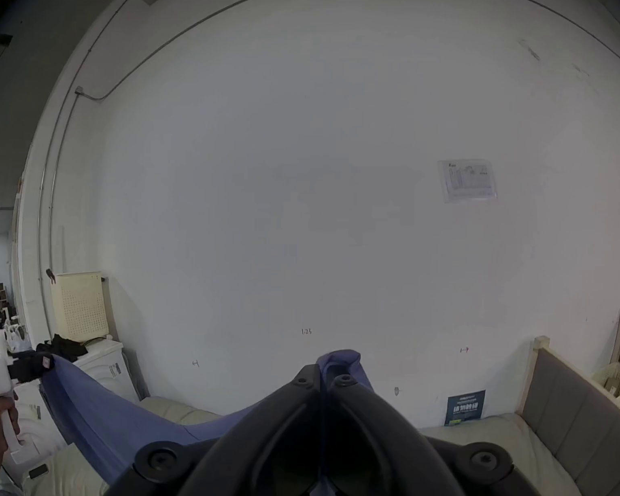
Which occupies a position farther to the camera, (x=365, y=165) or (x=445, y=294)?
(x=365, y=165)

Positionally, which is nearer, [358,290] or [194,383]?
[358,290]

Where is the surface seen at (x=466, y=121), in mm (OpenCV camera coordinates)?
(606, -522, 687)

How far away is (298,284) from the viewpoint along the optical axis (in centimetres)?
85.5

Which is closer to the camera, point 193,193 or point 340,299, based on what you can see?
point 340,299

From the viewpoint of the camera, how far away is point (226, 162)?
0.95 metres

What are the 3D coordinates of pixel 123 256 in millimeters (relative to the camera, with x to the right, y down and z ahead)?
(-1221, 20, 1186)

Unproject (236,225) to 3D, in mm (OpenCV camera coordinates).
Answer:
(-305, -96, 930)

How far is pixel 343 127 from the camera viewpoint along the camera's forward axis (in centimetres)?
82.1

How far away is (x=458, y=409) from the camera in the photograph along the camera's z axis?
661mm

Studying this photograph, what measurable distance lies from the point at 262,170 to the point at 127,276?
112.1 cm

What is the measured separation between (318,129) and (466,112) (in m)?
0.61

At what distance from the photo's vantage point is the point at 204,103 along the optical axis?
3.331ft

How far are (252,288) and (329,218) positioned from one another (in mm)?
416

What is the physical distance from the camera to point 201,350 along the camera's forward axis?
3.230 feet

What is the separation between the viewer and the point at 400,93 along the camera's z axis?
0.76 metres

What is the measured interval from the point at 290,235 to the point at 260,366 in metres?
0.57

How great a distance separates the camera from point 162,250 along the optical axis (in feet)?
3.48

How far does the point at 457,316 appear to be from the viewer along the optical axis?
2.285ft

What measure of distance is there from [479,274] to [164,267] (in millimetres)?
1434

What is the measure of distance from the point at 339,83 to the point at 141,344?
5.941 feet
